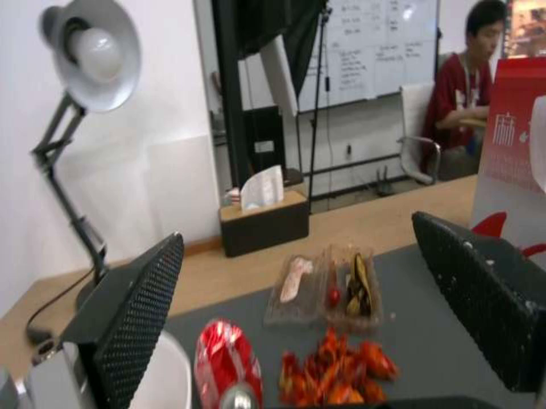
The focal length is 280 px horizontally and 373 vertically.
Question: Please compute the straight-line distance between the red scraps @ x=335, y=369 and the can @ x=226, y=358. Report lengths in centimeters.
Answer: 15.1cm

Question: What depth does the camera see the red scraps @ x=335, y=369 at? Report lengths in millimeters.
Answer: 372mm

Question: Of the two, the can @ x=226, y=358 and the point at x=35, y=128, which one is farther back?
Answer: The point at x=35, y=128

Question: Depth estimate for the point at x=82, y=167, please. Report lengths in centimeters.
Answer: 67.7cm

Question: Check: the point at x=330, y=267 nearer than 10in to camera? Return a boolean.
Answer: False

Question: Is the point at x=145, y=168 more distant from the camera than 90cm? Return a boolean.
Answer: False

